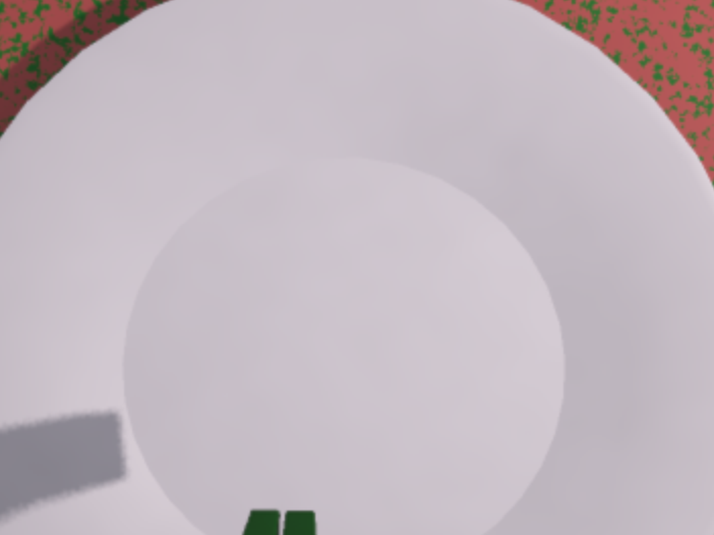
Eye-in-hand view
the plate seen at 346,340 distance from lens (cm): 23.6
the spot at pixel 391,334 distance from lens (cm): 23.6
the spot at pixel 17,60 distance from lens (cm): 22.8
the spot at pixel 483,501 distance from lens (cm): 24.4
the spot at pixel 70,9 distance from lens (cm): 22.6
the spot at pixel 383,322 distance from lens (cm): 23.6
